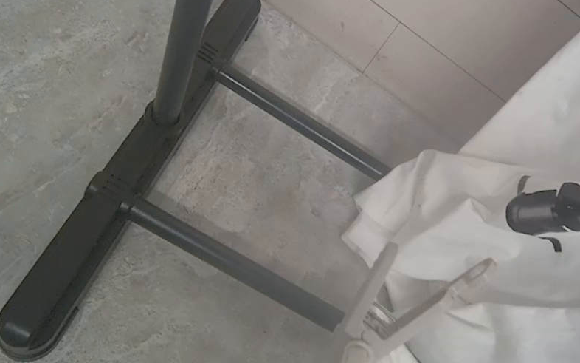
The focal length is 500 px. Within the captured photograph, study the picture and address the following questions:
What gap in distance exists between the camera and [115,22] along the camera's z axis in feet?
1.586

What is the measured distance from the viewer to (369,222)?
0.484 metres

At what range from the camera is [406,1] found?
55.2cm

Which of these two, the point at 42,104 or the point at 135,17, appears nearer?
the point at 42,104

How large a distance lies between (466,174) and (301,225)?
15.6cm

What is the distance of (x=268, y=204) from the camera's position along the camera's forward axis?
0.461m

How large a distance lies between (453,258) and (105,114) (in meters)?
0.333

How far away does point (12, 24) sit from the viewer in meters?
0.447

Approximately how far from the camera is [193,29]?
33.0 cm

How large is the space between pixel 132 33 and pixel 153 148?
0.140 m

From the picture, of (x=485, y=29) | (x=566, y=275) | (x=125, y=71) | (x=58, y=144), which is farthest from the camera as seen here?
(x=485, y=29)

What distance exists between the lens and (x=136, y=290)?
39.5 centimetres

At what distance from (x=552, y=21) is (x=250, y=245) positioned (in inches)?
14.64

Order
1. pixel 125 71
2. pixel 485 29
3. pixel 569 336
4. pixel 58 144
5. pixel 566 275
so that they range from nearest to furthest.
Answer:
pixel 569 336
pixel 566 275
pixel 58 144
pixel 125 71
pixel 485 29

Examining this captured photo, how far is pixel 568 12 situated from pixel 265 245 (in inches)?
14.63

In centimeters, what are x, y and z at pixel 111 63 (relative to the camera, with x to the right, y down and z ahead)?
(-16.3, -10.2, 46.3)

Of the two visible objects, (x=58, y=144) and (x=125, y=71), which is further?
(x=125, y=71)

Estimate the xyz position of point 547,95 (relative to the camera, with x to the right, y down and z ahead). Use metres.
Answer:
(0.214, -0.066, 0.390)

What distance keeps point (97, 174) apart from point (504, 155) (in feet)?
1.104

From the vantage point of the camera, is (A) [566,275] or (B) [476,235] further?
(B) [476,235]

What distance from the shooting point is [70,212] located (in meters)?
0.401

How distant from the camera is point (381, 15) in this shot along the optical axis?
56.8 centimetres

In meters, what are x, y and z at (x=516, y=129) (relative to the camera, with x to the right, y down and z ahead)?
(0.198, -0.043, 0.415)
